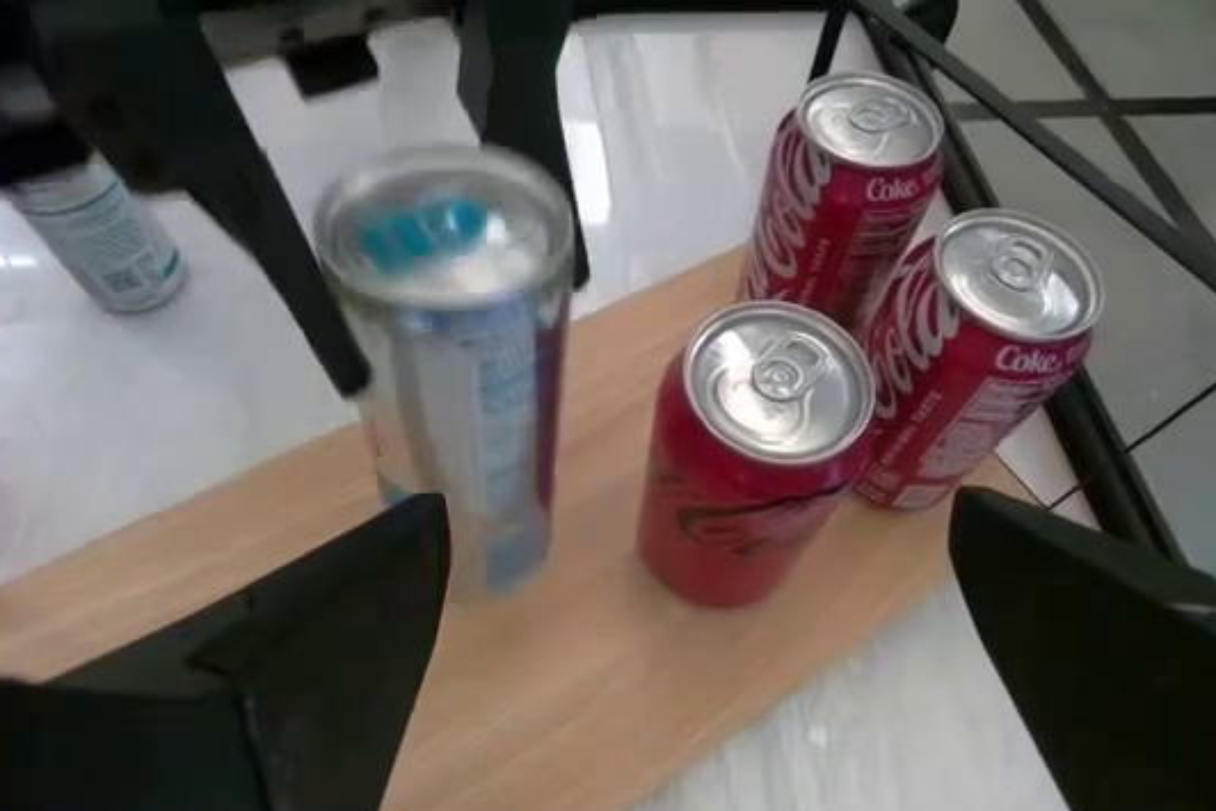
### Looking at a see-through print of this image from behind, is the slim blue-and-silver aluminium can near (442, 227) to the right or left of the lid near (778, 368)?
right

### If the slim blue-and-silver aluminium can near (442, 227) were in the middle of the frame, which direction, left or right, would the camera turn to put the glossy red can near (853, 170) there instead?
right

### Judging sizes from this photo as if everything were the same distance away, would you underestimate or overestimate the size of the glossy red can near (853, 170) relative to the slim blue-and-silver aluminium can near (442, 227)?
underestimate

